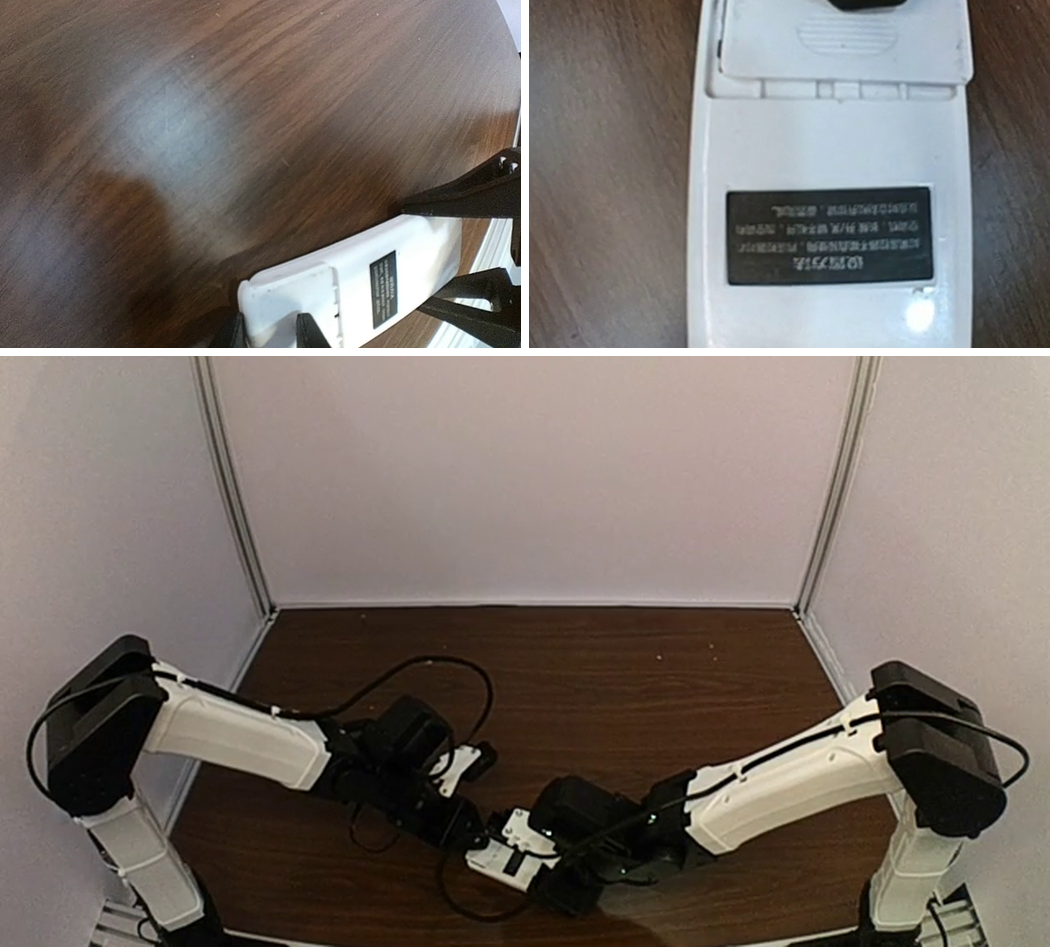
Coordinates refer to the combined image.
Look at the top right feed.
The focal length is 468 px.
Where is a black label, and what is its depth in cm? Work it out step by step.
Location: (830, 233)
Edges: (726, 240), (931, 234)
Apparent size = √((931 - 726)² + (240 - 234)²) = 205 px
True size ≈ 3.7 cm
Depth = focal length × true size / apparent size = 468 × 3.7 / 205 = 8.4 cm
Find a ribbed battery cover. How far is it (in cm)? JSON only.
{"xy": [841, 35], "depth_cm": 8.7}
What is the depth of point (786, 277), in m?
0.079
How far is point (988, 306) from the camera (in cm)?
9.9
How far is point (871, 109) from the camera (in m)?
0.086
